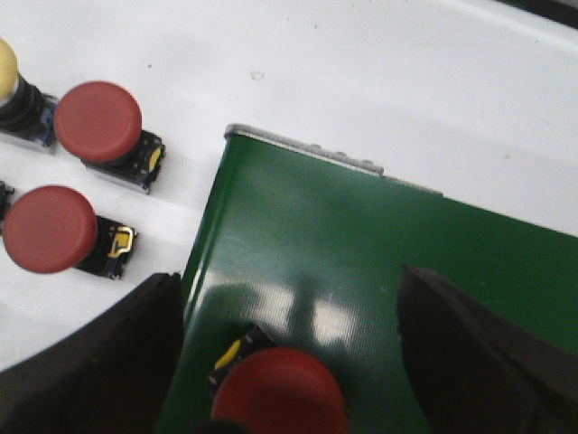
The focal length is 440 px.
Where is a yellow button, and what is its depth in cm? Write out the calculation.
Location: (9, 63)
Edges: (9, 46), (9, 95)
Span in the image = 95 - 46 = 49 px
Real span: about 2.2 cm
Depth = focal length * real span / span in the image = 440 * 2.2 / 49 = 19.8 cm
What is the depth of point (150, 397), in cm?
9.4
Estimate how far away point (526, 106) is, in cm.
32.0
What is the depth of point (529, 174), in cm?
30.8
